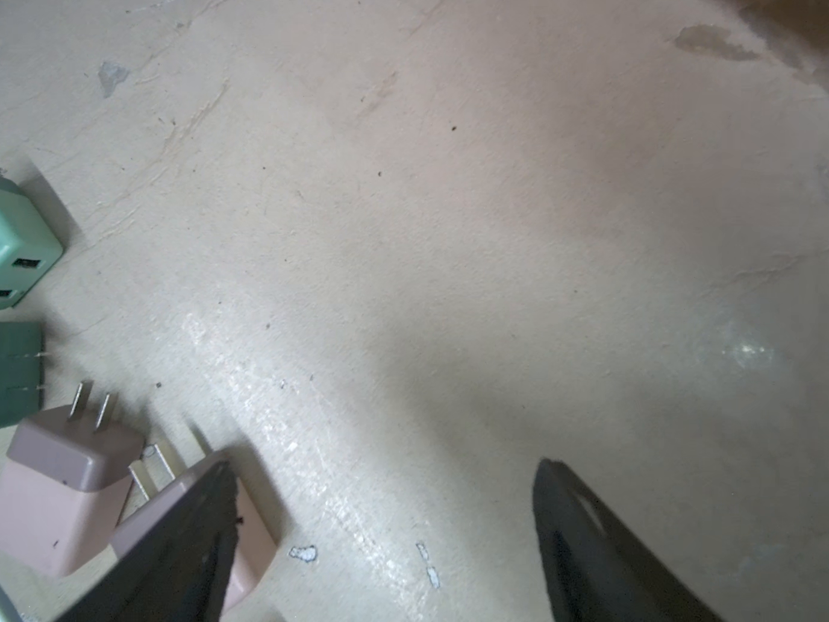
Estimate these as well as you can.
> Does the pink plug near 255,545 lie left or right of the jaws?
left
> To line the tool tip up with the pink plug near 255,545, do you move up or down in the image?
down
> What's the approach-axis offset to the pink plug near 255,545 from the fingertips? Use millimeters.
31
